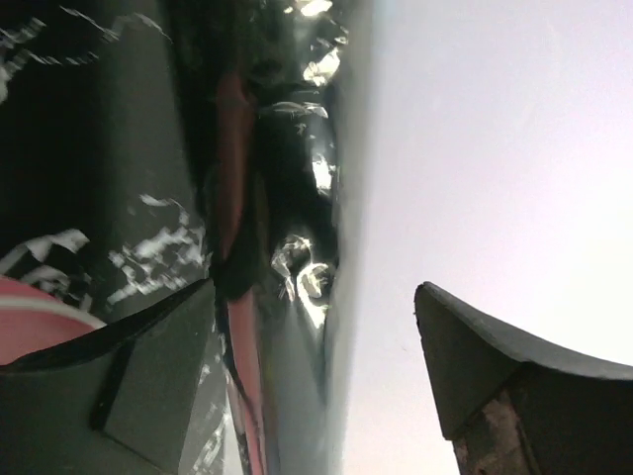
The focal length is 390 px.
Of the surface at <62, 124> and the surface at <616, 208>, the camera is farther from the surface at <616, 208>.
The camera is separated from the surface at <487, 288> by twenty-five centimetres.
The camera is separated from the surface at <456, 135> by twenty-one centimetres.
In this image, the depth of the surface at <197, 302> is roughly thirteen centimetres.
